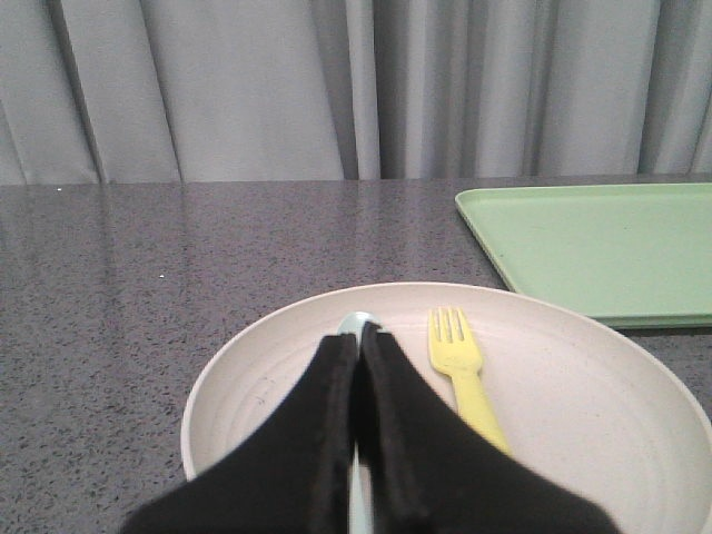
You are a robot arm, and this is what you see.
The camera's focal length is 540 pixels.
What's farther from the viewpoint: pixel (348, 130) or the pale spoon at (354, 324)?
Pixel (348, 130)
How far away from the viewer does pixel (560, 200) sit? (Unit: cm)
54.5 centimetres
Is the camera closer to pixel (208, 254) than to the yellow fork at (462, 373)? Return a boolean.
False
